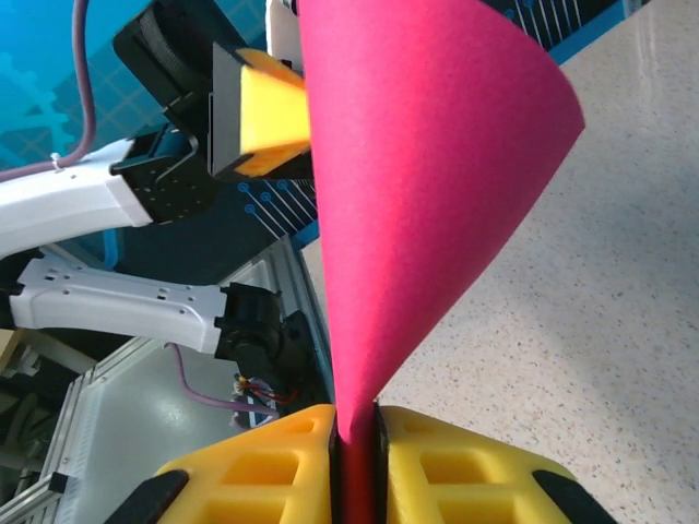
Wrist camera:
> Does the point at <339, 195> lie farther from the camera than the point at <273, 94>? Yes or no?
no
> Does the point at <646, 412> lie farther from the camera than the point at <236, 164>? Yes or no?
yes
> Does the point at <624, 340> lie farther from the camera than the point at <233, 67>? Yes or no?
yes
